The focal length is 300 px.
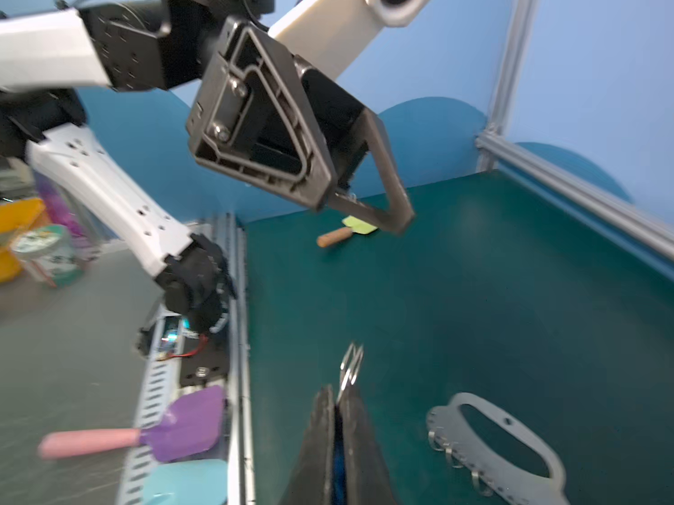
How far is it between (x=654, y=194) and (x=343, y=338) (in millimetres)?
595

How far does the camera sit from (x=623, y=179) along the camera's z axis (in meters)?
0.57

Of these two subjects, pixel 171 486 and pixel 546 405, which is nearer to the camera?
pixel 171 486

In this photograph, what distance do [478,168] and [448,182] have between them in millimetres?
150

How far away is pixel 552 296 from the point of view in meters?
0.52

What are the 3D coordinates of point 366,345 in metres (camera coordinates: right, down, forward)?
(0.045, 0.129, 0.476)

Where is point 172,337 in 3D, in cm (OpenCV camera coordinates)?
(-26.0, 12.4, 49.2)

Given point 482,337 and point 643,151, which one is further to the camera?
point 643,151

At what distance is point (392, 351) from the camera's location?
467mm

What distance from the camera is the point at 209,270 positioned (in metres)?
0.42

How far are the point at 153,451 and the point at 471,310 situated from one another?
0.47m

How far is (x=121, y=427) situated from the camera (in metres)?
0.41

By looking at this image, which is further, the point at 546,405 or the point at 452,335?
the point at 452,335

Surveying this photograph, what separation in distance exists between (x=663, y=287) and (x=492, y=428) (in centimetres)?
41.2

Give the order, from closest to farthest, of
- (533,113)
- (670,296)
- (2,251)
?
(670,296), (2,251), (533,113)

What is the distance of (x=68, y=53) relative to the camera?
227mm

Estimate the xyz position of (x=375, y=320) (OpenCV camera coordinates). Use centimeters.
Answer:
(6.3, 10.0, 50.8)

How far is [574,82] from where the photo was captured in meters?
0.61

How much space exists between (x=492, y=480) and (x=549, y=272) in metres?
0.36

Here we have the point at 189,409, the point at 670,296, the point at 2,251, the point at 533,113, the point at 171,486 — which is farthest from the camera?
the point at 533,113

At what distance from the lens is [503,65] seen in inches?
28.70

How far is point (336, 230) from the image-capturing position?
2.107 feet

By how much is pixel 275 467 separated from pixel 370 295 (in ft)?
0.89
